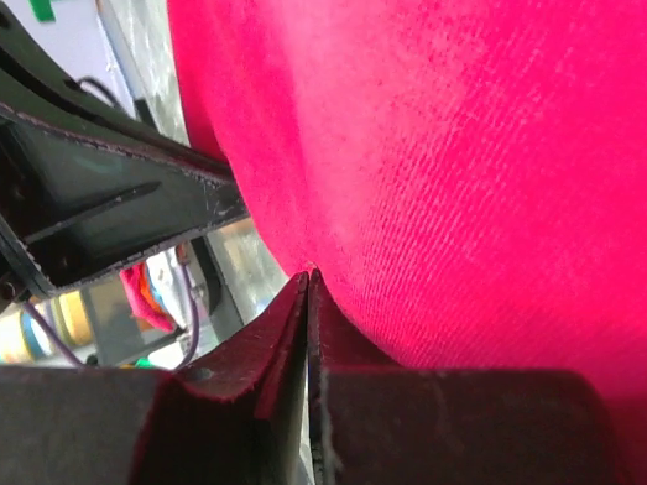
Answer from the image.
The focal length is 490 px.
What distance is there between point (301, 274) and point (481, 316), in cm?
6.8 cm
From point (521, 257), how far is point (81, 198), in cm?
15.9 cm
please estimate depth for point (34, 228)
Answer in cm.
17.3 cm
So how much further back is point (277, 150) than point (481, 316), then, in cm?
5.8 cm
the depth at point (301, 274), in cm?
14.1 cm
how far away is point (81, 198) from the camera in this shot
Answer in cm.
17.7 cm
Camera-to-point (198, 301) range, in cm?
45.0 cm
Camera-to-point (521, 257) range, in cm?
7.3 cm
